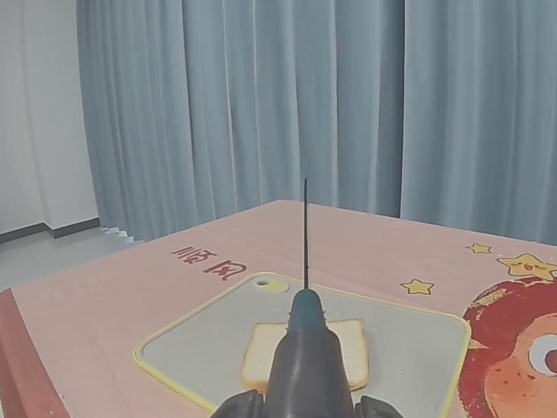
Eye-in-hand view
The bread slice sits 0.265 m from the camera.
